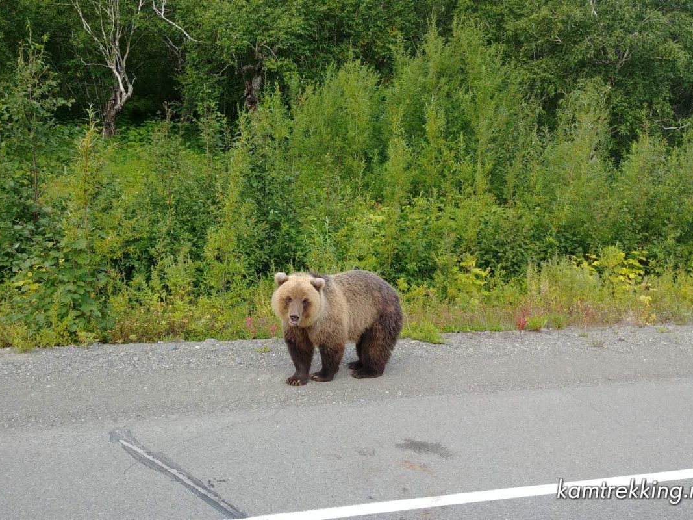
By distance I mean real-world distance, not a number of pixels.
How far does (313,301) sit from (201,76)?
2032 cm

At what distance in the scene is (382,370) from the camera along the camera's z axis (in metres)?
6.36

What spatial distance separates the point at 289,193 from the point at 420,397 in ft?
20.8

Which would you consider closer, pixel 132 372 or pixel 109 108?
pixel 132 372

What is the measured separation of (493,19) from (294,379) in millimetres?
21515

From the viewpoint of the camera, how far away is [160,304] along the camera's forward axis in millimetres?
8034

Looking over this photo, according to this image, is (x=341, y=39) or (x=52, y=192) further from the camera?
(x=341, y=39)

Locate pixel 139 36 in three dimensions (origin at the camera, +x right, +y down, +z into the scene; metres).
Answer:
(-8.02, -8.67, 26.59)

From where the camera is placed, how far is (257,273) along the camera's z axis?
36.4 feet

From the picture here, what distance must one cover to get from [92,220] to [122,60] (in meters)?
19.2

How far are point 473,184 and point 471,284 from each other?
4.87 metres

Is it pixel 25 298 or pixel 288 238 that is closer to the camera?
pixel 25 298

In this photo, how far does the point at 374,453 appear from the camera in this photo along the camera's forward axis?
4.59m

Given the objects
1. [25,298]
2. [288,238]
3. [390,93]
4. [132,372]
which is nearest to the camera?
[132,372]

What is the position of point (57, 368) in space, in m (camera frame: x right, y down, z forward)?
(-2.60, 0.98, 6.14)

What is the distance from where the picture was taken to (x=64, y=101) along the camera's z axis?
878 cm

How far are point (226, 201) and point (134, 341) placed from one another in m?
2.68

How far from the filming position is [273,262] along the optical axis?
11.0m

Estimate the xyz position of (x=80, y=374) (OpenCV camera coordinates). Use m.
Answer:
(-2.34, 1.00, 6.01)

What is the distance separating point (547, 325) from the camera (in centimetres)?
819

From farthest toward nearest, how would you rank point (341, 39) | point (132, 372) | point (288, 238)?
point (341, 39) → point (288, 238) → point (132, 372)

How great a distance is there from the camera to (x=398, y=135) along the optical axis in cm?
1457

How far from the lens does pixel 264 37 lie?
73.2ft
